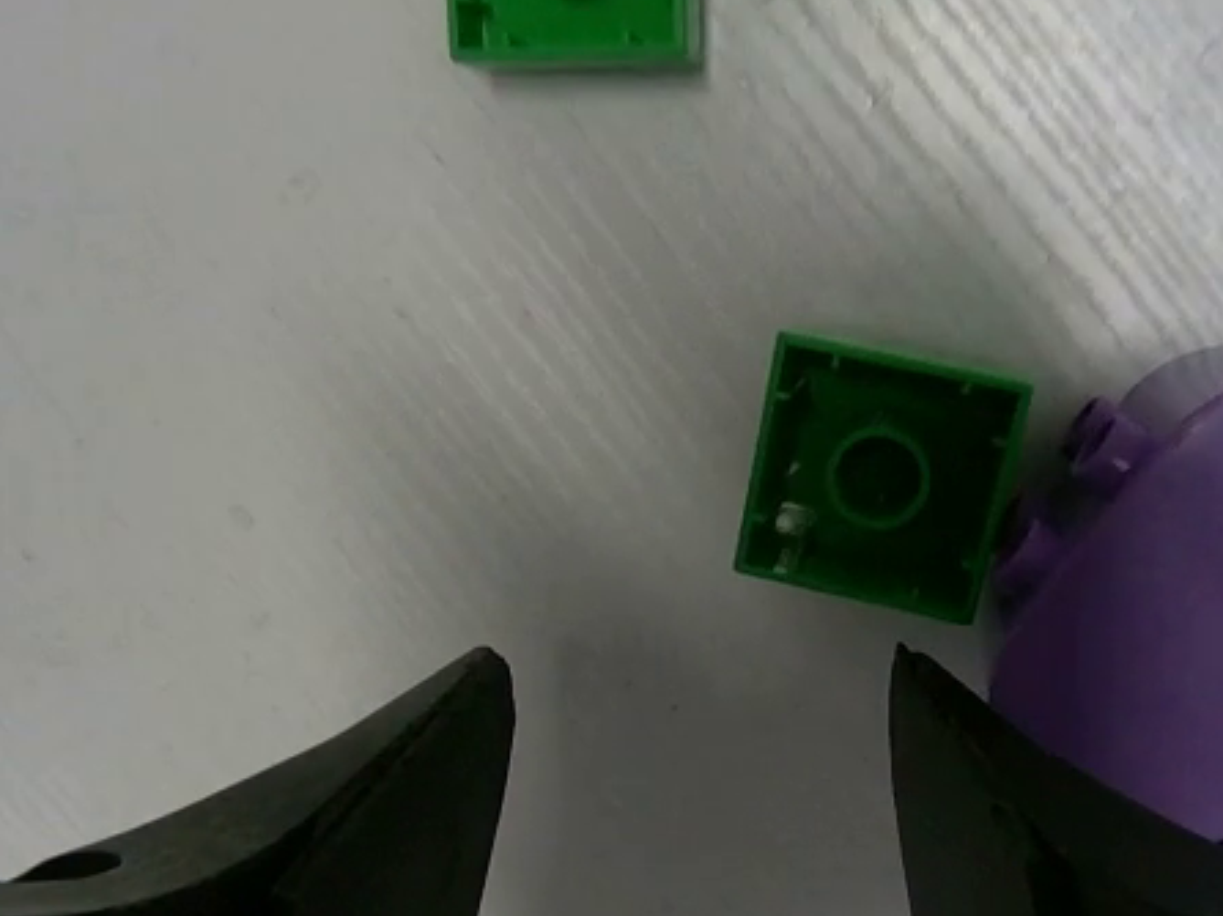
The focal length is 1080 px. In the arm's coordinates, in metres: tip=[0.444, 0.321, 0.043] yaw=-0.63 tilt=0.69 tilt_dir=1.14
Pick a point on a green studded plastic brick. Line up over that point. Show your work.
Green studded plastic brick: at (887, 453)
Spot straight below the gripper: (724, 633)
Error right in the image: about 0.025 m
Error up in the image: about 0.030 m
Image right, in the arm's axes = (cos(yaw), sin(yaw)) = (cos(-0.63), sin(-0.63)) = (0.808, -0.589)
Image up, in the arm's axes = (-sin(yaw), cos(yaw)) = (0.589, 0.808)
Move = error right * image right + error up * image up = 0.025 * (0.808, -0.589) + 0.030 * (0.589, 0.808) = (0.038, 0.010) m
New position = tip + move = (0.444, 0.321) + (0.038, 0.010) = (0.482, 0.331) m
Length of the move = sqrt(0.038^2 + 0.010^2) = 0.039 m
Lined up already (within 0.02 m)? 0.039 >= 0.02, so no
